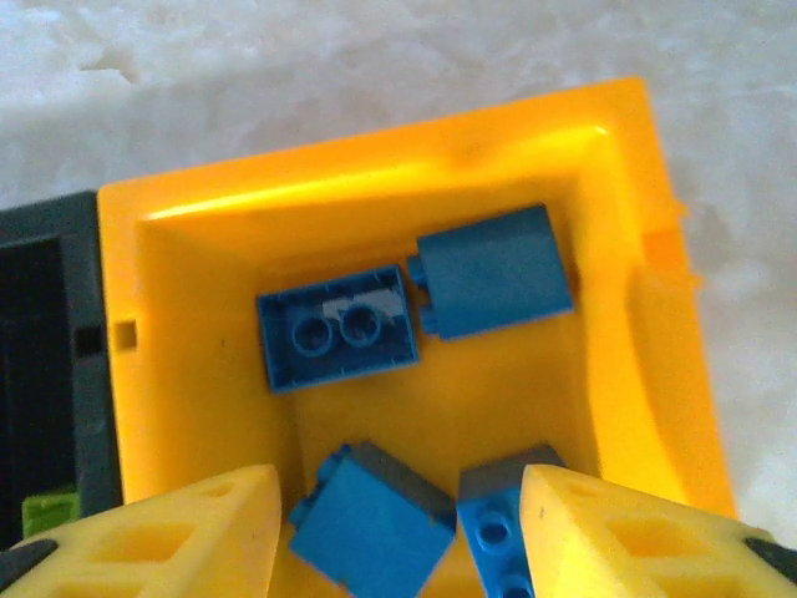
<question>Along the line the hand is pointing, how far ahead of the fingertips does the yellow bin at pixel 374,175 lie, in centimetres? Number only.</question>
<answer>3.5</answer>
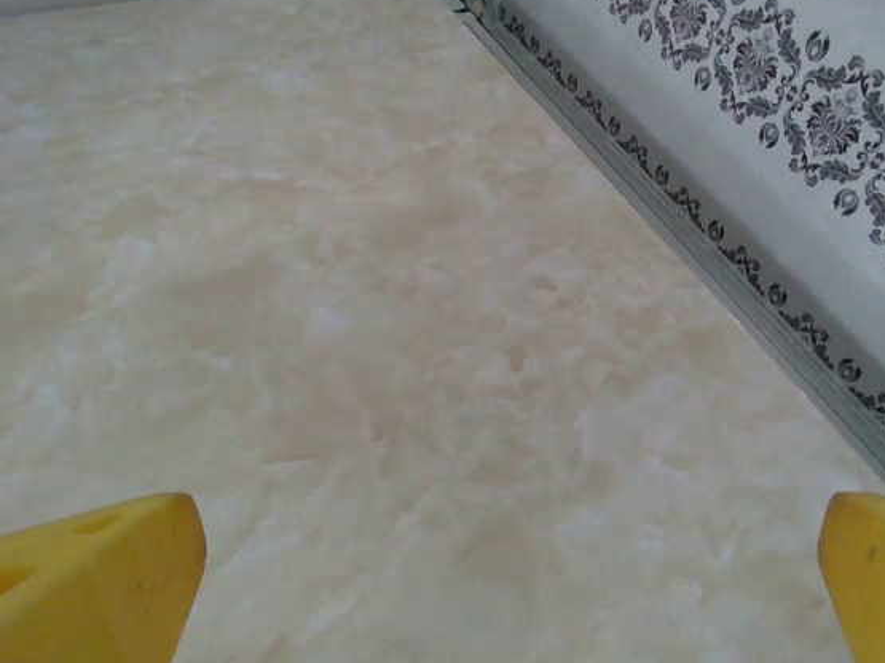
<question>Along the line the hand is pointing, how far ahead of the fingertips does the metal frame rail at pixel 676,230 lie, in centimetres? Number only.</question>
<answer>31.4</answer>
